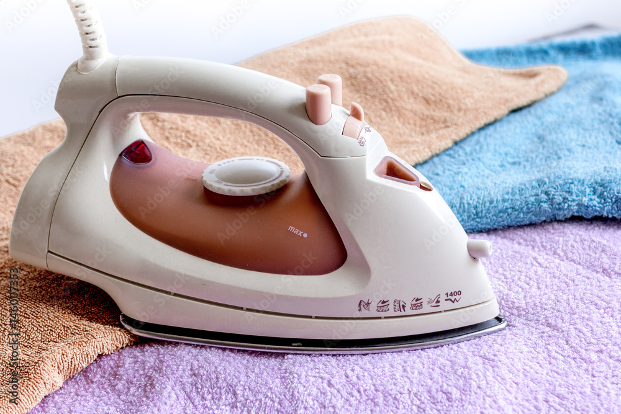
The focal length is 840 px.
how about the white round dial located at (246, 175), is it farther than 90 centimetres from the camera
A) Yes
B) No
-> B
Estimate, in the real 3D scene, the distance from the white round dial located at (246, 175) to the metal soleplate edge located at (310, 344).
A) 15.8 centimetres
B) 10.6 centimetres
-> B
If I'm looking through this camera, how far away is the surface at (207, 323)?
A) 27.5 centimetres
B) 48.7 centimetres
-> B
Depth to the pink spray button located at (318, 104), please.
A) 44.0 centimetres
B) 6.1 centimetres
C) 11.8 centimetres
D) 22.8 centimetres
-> A
